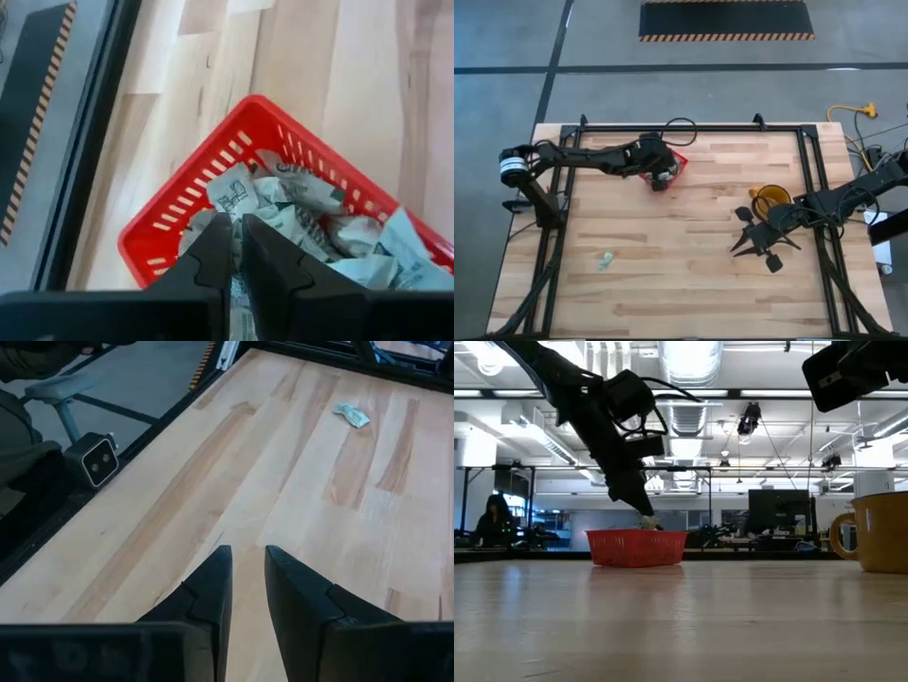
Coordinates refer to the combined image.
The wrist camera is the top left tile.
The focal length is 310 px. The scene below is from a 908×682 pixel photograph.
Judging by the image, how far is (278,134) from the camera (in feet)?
0.53

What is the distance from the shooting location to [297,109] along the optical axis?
0.676 ft

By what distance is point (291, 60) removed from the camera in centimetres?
21.6

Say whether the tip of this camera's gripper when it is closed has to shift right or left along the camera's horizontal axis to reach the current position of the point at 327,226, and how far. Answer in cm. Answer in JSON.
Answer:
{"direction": "right", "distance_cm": 4.7}

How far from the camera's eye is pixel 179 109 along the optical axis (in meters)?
0.24

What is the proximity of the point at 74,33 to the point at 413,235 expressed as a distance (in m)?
2.06

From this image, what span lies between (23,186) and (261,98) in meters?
1.81

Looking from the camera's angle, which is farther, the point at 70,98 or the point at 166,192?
the point at 70,98

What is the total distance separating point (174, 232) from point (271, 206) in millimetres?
66

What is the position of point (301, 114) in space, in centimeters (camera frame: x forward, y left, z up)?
(20.4, -4.8, 3.6)

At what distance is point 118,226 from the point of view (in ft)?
0.79

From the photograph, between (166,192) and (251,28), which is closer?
(166,192)

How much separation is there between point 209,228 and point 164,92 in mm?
189

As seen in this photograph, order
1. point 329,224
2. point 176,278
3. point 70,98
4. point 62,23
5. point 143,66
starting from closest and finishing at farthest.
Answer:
point 176,278 → point 329,224 → point 143,66 → point 70,98 → point 62,23

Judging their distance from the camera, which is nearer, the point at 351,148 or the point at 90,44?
the point at 351,148

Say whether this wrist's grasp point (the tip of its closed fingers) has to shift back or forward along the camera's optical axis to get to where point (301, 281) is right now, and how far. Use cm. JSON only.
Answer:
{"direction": "back", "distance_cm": 4.8}

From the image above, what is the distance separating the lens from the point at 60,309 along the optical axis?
34mm

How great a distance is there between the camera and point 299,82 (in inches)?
8.26

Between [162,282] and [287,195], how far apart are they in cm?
10.7

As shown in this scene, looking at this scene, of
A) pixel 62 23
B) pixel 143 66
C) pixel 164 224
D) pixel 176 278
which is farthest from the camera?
pixel 62 23

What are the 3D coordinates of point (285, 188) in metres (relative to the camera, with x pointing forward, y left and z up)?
(0.162, -0.031, -0.010)

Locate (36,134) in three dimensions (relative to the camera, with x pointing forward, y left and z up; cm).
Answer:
(164.3, 106.4, 20.4)

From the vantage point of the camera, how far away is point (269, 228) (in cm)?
9.3

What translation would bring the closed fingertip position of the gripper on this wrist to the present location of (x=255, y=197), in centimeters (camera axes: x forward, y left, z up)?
(4.8, -1.1, 0.6)

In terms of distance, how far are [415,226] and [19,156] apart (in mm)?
1951

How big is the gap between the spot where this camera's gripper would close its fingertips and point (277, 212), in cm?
4.5

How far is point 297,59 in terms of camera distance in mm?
215
